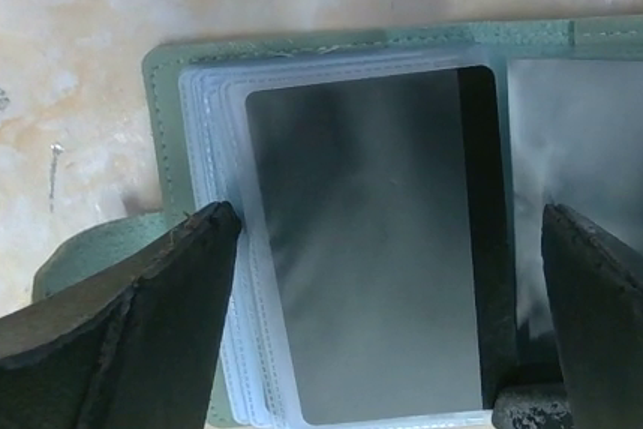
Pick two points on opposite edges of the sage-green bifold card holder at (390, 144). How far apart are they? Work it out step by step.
True size: about 9.9 cm
Opposite edges: (454, 24), (480, 422)
Size in pixels = sqrt((480 - 454)^2 + (422 - 24)^2) = 399 px
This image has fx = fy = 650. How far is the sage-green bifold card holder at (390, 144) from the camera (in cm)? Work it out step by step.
Distance = focal length * true size / size in pixels = 650 * 9.9 / 399 = 16.1 cm
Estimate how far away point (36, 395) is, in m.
0.066
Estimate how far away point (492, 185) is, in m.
0.149
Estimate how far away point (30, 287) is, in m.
0.172
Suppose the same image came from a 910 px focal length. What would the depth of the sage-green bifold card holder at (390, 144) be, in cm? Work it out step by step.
Distance = focal length * true size / size in pixels = 910 * 9.9 / 399 = 22.6 cm
